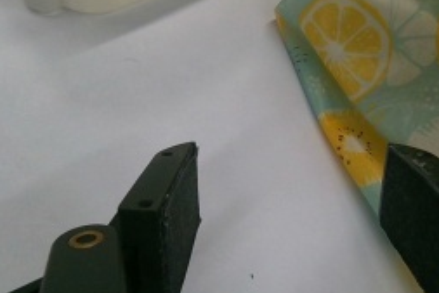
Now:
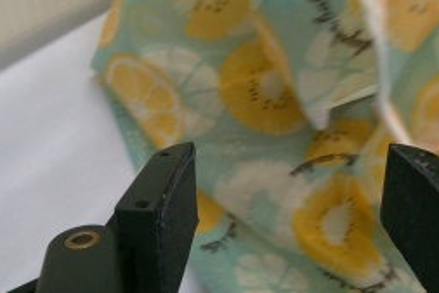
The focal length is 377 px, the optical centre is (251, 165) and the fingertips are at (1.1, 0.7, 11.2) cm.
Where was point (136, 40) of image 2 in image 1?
out of view
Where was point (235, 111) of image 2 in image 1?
out of view
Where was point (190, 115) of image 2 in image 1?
[396, 61]
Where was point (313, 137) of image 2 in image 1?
out of view
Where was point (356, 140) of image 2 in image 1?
out of view
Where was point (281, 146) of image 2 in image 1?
out of view
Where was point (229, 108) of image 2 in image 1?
out of view
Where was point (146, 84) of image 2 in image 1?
[354, 25]
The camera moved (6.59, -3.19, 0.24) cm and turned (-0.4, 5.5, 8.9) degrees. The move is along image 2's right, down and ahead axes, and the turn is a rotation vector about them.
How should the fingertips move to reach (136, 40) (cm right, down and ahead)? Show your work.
Match in image 1: out of view, so can't triangulate
Depth ≈ 16.4 cm
Right of the camera = (x - centre x) × depth / focal length = (136 - 251) × 16.4 / 377 = -5.0 cm
Down from the camera = (y - centre y) × depth / focal length = (40 - 165) × 16.4 / 377 = -5.4 cm
Offset = (right, down, depth) - fingertips = (-5.0, -5.4, 16.4) - (1.1, 0.7, 11.2) = (-6.1, -6.1, 5.2) cm
Would closing now pinch that exact spot? no
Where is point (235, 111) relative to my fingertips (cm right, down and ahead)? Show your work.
Match in image 1: out of view, so can't triangulate
Depth ≈ 15.9 cm
Right of the camera = (x - centre x) × depth / focal length = (235 - 251) × 15.9 / 377 = -0.7 cm
Down from the camera = (y - centre y) × depth / focal length = (111 - 165) × 15.9 / 377 = -2.3 cm
Offset = (right, down, depth) - fingertips = (-0.7, -2.3, 15.9) - (1.1, 0.7, 11.2) = (-1.8, -3.0, 4.7) cm
Would closing now pinch that exact spot? no
